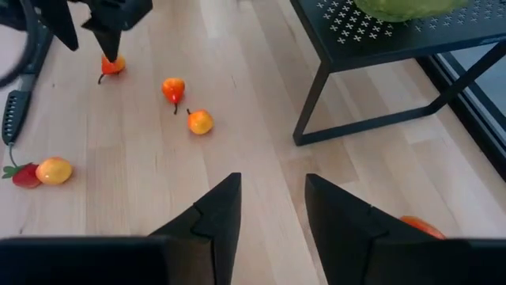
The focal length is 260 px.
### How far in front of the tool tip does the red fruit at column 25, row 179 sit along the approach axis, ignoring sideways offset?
The forward offset of the red fruit at column 25, row 179 from the gripper's fingertips along the approach axis is 15.7cm.

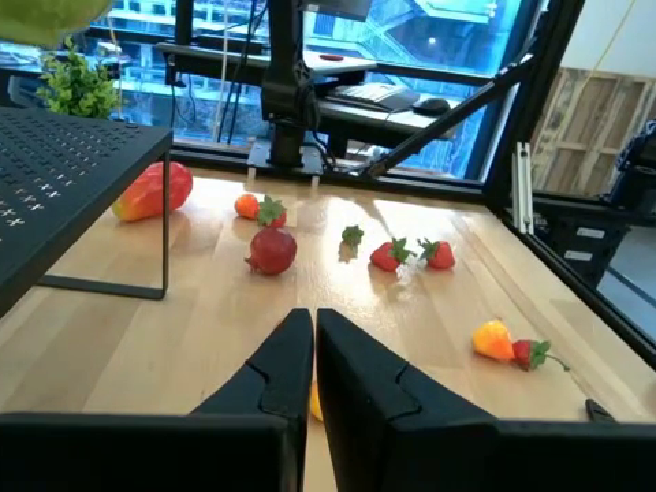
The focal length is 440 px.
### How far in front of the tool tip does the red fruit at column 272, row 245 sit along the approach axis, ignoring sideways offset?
The forward offset of the red fruit at column 272, row 245 from the gripper's fingertips along the approach axis is 32.8cm.

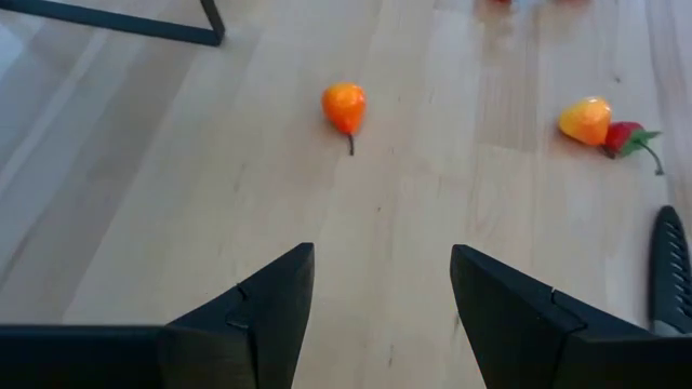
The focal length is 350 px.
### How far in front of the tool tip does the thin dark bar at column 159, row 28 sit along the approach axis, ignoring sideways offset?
The forward offset of the thin dark bar at column 159, row 28 from the gripper's fingertips along the approach axis is 23.5cm.

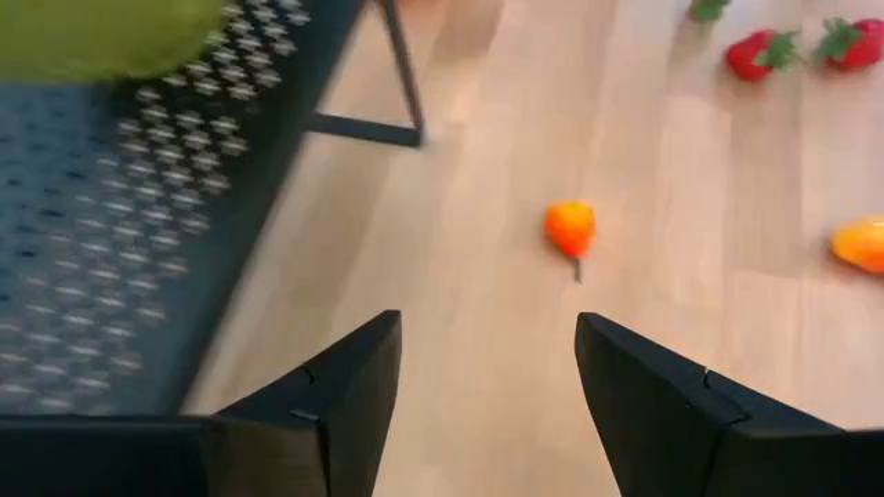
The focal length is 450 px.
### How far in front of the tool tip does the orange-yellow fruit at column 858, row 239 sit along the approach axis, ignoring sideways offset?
The forward offset of the orange-yellow fruit at column 858, row 239 from the gripper's fingertips along the approach axis is 15.2cm.

